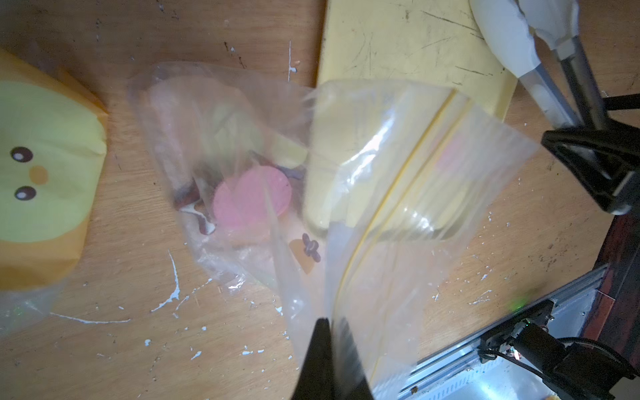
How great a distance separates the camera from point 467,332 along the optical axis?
41.5 cm

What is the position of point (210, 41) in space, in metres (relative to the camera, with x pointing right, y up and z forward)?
(-0.079, 0.103, 0.153)

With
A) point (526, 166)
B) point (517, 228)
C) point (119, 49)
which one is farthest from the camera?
point (517, 228)

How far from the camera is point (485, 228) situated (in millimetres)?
336

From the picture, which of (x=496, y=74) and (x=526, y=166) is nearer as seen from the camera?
(x=496, y=74)

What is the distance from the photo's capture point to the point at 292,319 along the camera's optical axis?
254 millimetres

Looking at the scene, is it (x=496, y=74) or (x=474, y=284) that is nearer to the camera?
(x=496, y=74)

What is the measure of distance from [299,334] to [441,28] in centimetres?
33.0

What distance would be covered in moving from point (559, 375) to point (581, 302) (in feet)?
1.06

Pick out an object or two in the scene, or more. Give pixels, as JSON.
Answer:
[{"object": "bag", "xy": [398, 165]}]

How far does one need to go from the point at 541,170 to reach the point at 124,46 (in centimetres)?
49.8

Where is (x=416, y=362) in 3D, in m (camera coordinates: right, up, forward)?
(0.153, -0.255, 0.380)

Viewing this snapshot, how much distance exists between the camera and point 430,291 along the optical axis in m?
0.33

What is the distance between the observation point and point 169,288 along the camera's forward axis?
0.20 meters

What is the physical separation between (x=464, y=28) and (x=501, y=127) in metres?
0.12

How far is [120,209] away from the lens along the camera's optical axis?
6.49 inches

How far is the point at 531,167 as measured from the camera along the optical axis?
32.8cm

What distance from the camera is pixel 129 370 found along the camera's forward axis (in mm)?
205
